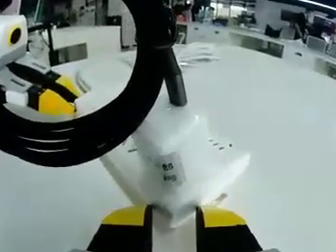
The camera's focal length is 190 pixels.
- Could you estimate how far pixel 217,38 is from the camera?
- 253.2 cm
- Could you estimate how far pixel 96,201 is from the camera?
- 13.9 cm
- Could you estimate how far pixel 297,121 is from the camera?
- 26.1 cm
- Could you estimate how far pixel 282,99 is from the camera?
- 33.2 cm
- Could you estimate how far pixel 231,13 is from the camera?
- 418.9 cm
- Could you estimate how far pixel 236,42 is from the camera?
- 245.6 cm
